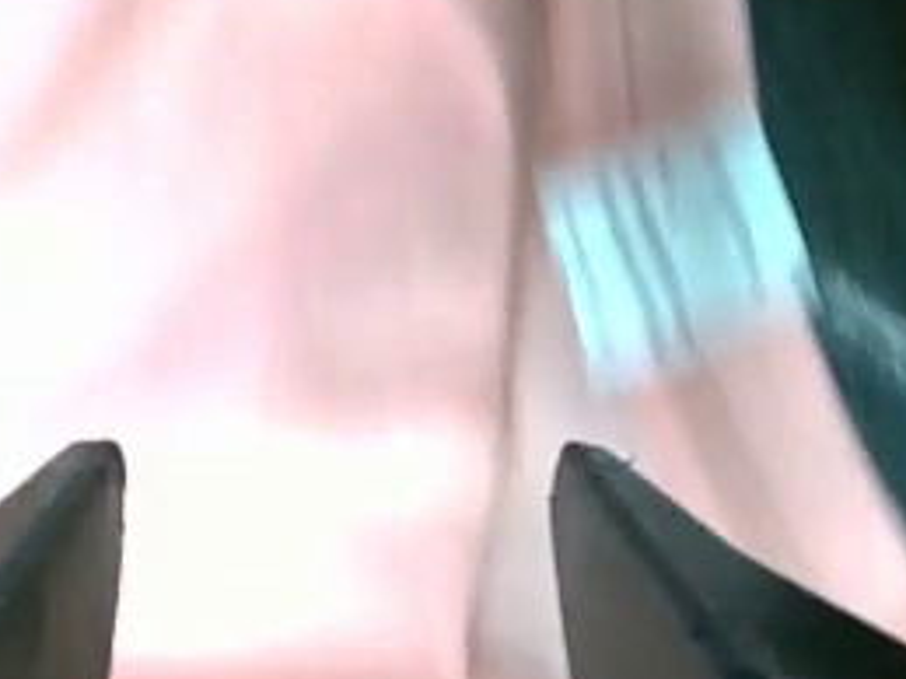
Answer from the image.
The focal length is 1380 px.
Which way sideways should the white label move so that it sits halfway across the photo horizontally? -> left
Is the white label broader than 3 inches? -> no
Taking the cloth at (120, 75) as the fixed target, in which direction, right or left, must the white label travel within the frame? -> left
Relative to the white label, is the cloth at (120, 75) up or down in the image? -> up
